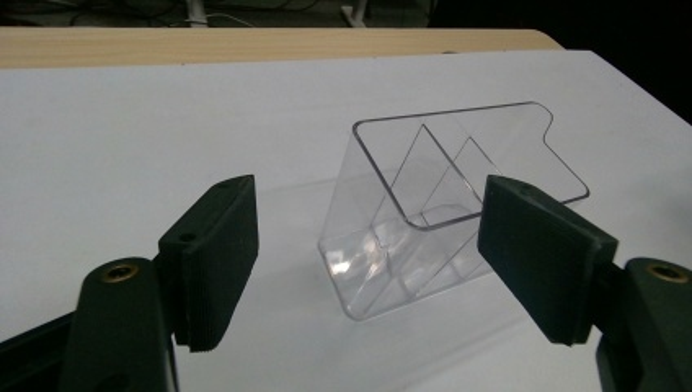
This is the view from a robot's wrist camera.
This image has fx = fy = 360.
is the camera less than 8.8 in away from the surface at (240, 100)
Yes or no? no
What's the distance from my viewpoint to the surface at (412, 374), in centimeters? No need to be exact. 20 cm
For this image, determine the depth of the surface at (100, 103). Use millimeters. 269 mm
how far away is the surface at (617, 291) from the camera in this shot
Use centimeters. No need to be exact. 7 cm
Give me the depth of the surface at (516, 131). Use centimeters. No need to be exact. 22 cm
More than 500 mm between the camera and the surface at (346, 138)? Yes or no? no
